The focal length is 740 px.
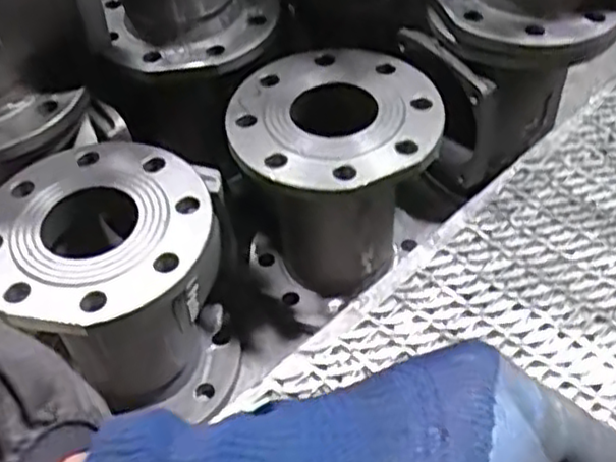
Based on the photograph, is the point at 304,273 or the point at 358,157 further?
the point at 304,273

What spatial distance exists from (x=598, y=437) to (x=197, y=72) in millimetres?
564

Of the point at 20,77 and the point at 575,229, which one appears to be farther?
the point at 20,77

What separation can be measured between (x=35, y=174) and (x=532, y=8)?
0.469 m

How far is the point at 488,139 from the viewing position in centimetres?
76.6

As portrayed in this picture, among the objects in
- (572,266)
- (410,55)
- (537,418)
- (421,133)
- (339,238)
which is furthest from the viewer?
(410,55)

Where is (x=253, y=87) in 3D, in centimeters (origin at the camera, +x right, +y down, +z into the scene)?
(-5.1, -13.4, 68.8)

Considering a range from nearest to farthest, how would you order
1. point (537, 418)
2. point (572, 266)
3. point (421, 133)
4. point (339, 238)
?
point (537, 418) → point (572, 266) → point (421, 133) → point (339, 238)

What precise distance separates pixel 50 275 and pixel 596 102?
48.7 centimetres

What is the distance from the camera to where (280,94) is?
0.676 metres

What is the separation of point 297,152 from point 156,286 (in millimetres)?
167

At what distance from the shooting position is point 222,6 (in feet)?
2.233

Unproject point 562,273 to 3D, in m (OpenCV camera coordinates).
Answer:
(0.193, 0.032, 0.568)

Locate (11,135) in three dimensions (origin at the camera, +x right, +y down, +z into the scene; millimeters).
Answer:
(-256, -82, 635)

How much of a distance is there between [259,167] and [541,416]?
0.470 meters

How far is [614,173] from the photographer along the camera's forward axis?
2.036ft

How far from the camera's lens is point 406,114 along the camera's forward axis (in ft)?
2.128

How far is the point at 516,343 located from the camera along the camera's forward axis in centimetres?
53.6

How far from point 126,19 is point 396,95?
0.889 ft

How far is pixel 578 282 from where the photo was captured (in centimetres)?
56.1

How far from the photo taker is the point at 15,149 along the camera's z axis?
0.644 meters

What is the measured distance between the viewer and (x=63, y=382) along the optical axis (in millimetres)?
191
